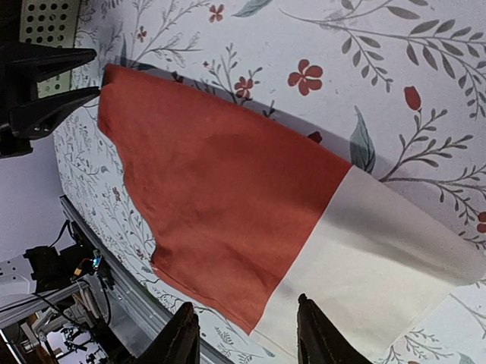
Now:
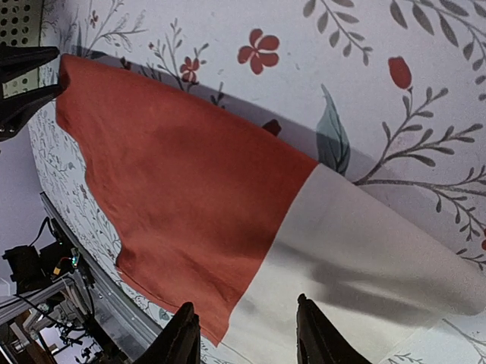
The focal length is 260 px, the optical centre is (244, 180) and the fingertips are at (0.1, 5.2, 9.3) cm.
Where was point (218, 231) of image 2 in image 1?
[266, 222]
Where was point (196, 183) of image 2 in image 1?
[247, 182]
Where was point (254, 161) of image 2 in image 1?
[301, 163]
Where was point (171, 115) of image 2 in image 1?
[227, 124]
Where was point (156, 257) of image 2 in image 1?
[196, 252]
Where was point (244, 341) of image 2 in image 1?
[276, 326]
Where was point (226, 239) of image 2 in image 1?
[273, 229]
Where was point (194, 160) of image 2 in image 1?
[248, 163]
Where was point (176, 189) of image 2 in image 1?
[226, 188]
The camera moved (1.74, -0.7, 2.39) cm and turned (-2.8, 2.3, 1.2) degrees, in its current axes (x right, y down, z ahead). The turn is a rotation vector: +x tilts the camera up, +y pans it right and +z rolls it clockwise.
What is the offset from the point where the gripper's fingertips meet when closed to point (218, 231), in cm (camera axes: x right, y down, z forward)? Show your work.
In image 1: (266, 222)
Lens distortion: small
Corrected for the turn = (266, 222) rotated by (2.8, -2.3, -1.2) degrees = (256, 209)
Shift in x = 256 - 218 = 38 px
Pixels from centre = 256 - 244 = 12 px
Depth = (focal length · move right - pixels from centre · move ahead) / shift = (260 · 1.74 - 12 · 2.39) / 38 = (452.4 - 28.68) / 38 = 423.72 / 38 = 11.2 cm
Right of the camera = (x - centre x) · depth / focal length = (218 - 244) · 11.2 / 260 = -1.1 cm
Down from the camera = (y - centre y) · depth / focal length = (231 - 180) · 11.2 / 260 = 2.2 cm
Offset = (right, down, depth) - fingertips = (-1.1, 2.2, 11.2) - (0.1, 5.2, 9.3) = (-1.2, -3.0, 1.9) cm
Would closing now pinch that exact spot? no
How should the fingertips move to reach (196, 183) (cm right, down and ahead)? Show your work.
In image 1: (247, 182)
Lens distortion: small
Corrected for the turn = (247, 182) rotated by (2.8, -2.3, -1.2) degrees = (236, 169)
Shift in x = 236 - 196 = 40 px
Pixels from centre = 236 - 244 = -8 px
Depth = (focal length · move right - pixels from centre · move ahead) / shift = (260 · 1.74 - (-8) · 2.39) / 40 = (452.4 - (-19.12)) / 40 = 471.52 / 40 = 11.8 cm
Right of the camera = (x - centre x) · depth / focal length = (196 - 244) · 11.8 / 260 = -2.2 cm
Down from the camera = (y - centre y) · depth / focal length = (183 - 180) · 11.8 / 260 = 0.1 cm
Offset = (right, down, depth) - fingertips = (-2.2, 0.1, 11.8) - (0.1, 5.2, 9.3) = (-2.3, -5.1, 2.5) cm
Would closing now pinch that exact spot? no
